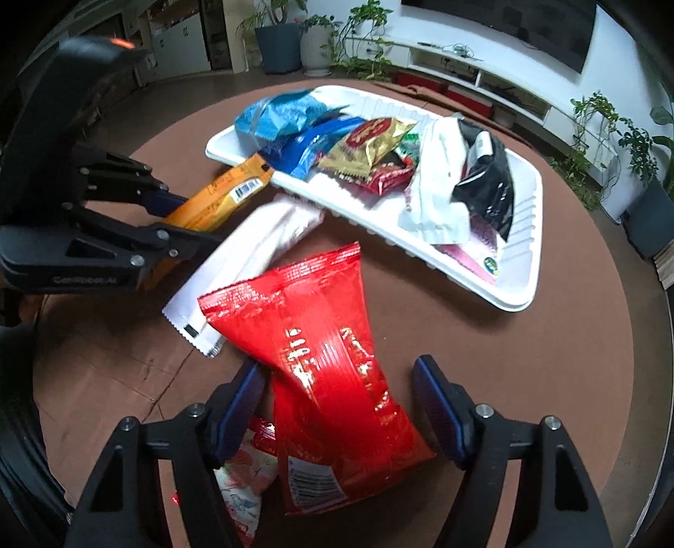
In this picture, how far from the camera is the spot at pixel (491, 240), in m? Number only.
0.151
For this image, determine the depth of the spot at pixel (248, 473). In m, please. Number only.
0.090
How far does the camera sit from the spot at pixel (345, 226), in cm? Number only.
18.2
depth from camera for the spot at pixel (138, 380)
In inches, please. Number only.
5.0
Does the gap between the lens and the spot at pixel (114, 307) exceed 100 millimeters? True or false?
true
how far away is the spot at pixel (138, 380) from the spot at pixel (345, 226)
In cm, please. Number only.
18.2
